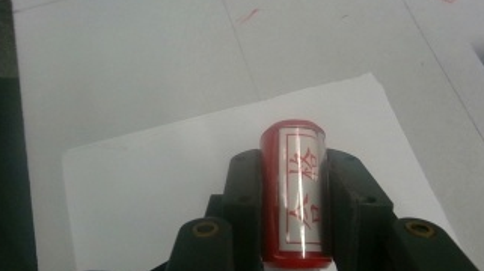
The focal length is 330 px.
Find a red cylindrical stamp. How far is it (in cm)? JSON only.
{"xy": [293, 148], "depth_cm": 9.5}
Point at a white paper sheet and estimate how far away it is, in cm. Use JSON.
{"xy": [142, 178], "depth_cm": 14.2}
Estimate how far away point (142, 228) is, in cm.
13.5
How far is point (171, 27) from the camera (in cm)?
16.8
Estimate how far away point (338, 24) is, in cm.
16.9
